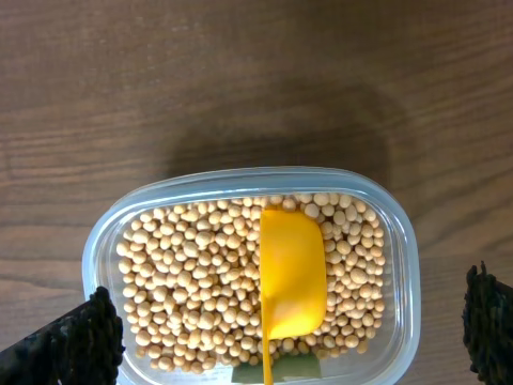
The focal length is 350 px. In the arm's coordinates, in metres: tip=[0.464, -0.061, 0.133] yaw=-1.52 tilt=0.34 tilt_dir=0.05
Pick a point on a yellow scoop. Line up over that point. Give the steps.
Yellow scoop: at (292, 249)
Where the gripper would land: (281, 252)
Error right in the image ≈ 0.005 m
Error up in the image ≈ 0.001 m
Image right, in the arm's axes = (cos(yaw), sin(yaw)) = (cos(-1.52), sin(-1.52)) = (0.051, -0.999)
Image up, in the arm's axes = (-sin(yaw), cos(yaw)) = (0.999, 0.051)
Move = error right · image right + error up · image up = 0.005 · (0.051, -0.999) + 0.001 · (0.999, 0.051) = (0.001, -0.005) m
New position = tip + move = (0.464, -0.061) + (0.001, -0.005) = (0.465, -0.066) m
Length of the move = √(0.001² + (-0.005)²) = 0.005 m
Lined up to begin with (within 0.02 m)? 0.005 < 0.02, so yes
